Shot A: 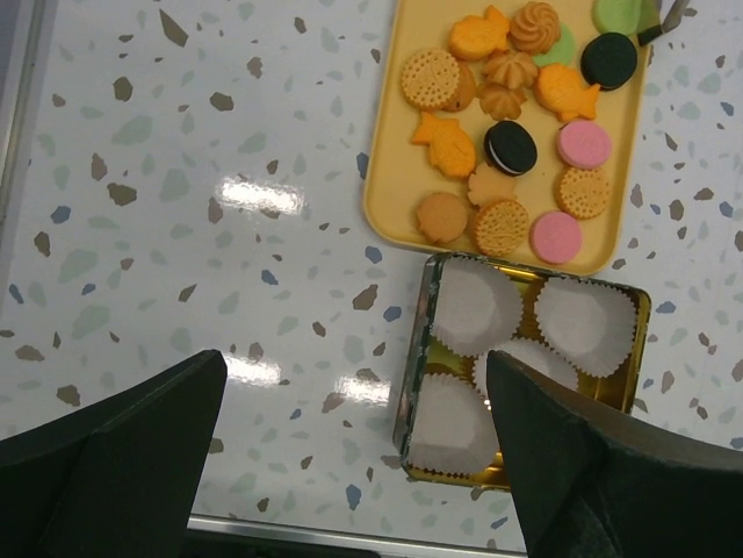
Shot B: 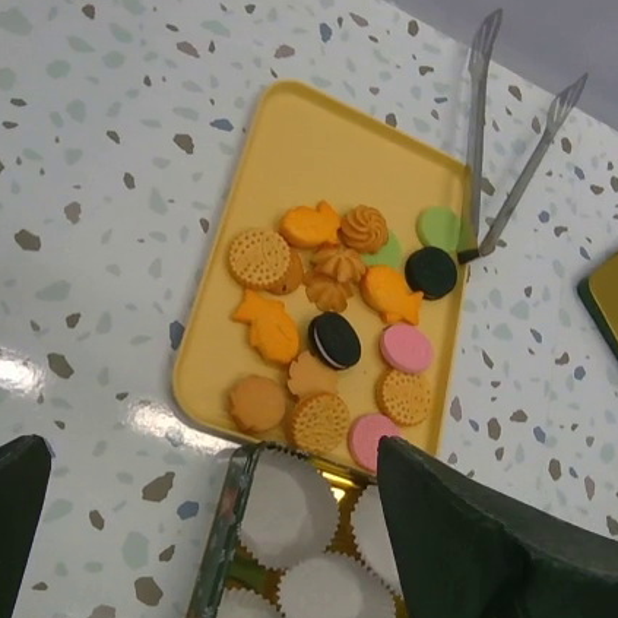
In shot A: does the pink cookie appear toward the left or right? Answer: Right
